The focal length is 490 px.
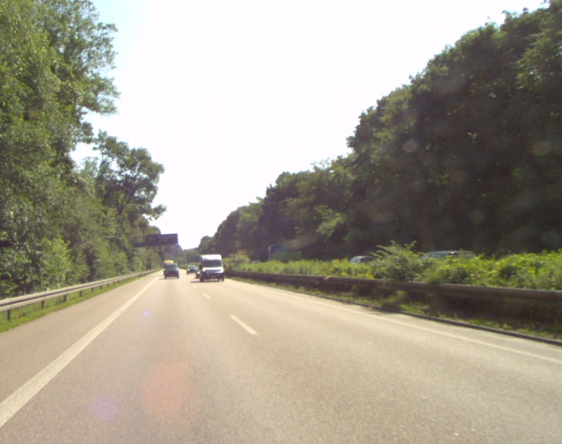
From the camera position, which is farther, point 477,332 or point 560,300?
point 477,332

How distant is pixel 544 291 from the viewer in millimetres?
10790

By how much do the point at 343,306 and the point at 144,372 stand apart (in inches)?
457

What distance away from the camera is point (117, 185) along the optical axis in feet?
240

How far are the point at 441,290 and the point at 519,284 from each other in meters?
2.16

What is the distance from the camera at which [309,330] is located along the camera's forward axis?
11809 mm

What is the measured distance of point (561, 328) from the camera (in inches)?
417

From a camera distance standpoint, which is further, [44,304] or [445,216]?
[445,216]

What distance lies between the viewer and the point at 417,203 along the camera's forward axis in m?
48.9

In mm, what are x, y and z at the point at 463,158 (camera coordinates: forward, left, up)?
(44562, -13718, 4807)

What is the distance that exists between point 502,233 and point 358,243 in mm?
24524

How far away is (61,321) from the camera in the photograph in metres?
14.1

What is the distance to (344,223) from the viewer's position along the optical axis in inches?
2821

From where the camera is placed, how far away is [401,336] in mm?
10976

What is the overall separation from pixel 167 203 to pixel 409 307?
6559cm

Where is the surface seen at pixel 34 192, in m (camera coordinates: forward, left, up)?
(20.15, 11.04, 1.41)

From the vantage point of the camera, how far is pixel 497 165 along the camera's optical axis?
139ft

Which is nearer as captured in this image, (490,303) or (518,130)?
(490,303)

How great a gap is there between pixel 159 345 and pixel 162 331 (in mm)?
2021

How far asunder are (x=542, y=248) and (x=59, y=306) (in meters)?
30.8

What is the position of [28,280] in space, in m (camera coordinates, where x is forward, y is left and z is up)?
(20.15, 11.53, -2.60)

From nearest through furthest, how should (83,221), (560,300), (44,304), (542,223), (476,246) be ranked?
(560,300)
(44,304)
(83,221)
(542,223)
(476,246)

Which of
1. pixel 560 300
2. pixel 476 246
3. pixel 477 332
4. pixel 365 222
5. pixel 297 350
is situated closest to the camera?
pixel 297 350
